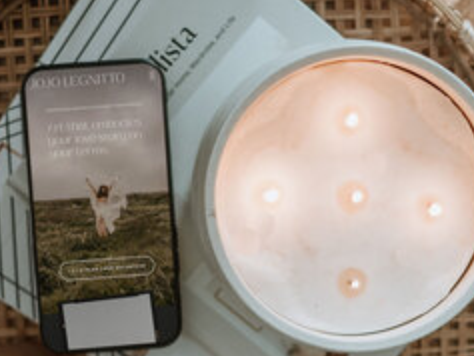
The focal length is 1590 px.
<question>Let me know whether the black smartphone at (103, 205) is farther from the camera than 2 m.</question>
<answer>No.</answer>
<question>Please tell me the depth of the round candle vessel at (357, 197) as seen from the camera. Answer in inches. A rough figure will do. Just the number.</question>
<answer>31</answer>
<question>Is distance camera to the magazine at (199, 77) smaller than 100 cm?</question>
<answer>Yes.</answer>
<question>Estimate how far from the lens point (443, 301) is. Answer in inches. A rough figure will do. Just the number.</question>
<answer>30</answer>
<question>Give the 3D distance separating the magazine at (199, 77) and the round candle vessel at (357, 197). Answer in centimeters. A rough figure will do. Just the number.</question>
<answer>12</answer>
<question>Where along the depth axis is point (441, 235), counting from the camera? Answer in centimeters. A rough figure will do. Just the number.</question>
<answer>77</answer>
